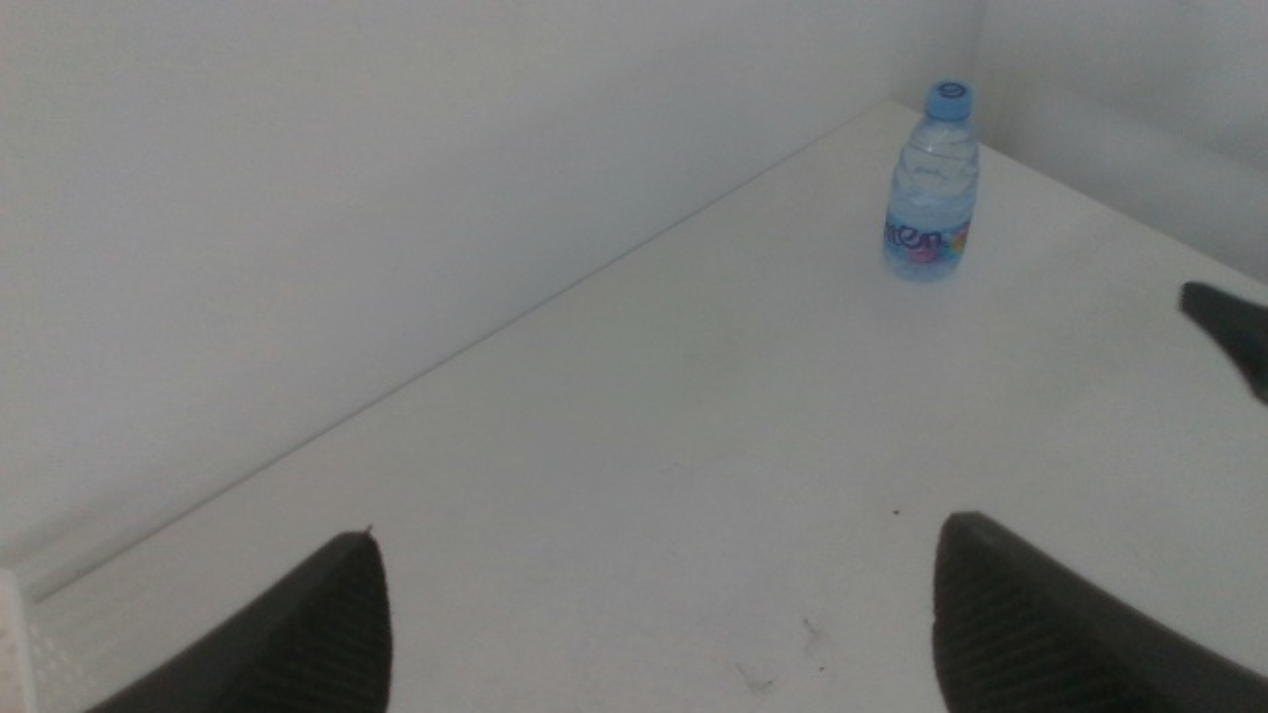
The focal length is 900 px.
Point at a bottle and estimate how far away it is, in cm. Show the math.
Location: (936, 171)
Opposite edges: (918, 280), (952, 79)
Size in pixels = √((952 − 918)² + (280 − 79)²) = 204 px
True size ≈ 16.0 cm
Depth = focal length × true size ÷ size in pixels = 900 × 16.0 ÷ 204 = 70.6 cm
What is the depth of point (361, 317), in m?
0.673
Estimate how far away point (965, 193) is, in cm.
68.0
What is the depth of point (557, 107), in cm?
67.5
